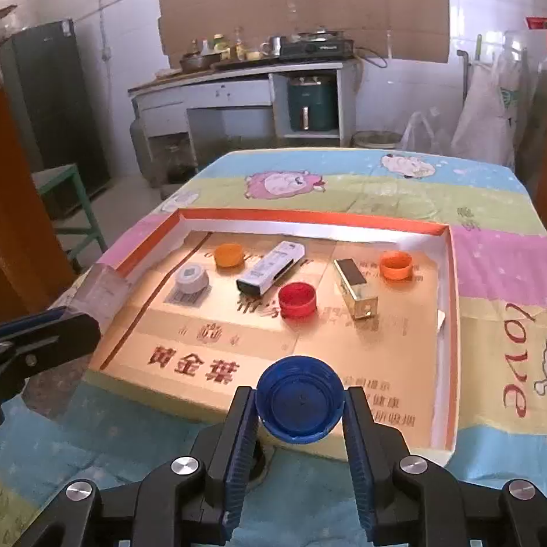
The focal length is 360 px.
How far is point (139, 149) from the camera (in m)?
2.086
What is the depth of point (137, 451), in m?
0.207
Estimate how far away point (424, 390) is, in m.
0.225
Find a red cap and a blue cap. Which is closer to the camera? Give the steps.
Red cap: pixel (297, 297), depth ≈ 28.9 cm
Blue cap: pixel (301, 394), depth ≈ 12.3 cm
Depths: 12.3 < 28.9
Answer: blue cap
